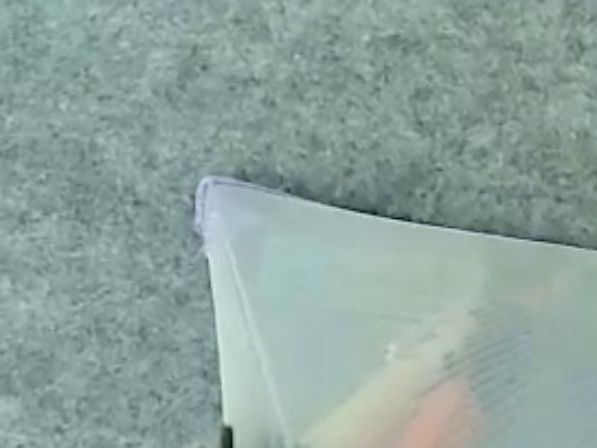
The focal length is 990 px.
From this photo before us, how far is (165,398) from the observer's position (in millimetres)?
273

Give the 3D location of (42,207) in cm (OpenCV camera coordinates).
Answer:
(-7.2, -0.4, 28.3)

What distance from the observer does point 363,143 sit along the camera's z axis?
28.8 cm

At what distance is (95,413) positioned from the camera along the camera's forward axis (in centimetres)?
27.1

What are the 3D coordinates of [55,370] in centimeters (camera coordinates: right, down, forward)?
(-6.7, 4.1, 27.4)

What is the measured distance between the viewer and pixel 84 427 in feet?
0.89

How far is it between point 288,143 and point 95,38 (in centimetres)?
6.4

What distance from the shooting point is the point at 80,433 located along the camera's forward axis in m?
0.27

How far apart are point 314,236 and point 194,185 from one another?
43 millimetres

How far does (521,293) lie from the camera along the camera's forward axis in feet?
0.83

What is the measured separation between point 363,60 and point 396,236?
5.5 cm

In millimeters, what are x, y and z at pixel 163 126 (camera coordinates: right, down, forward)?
(-39, -28, 288)

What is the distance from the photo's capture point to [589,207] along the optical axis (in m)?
0.28

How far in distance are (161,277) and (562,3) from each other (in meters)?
0.14

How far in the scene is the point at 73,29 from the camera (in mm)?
293

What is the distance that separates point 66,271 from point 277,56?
8.7 cm

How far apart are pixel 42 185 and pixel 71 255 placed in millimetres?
22

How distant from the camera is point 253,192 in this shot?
0.931ft
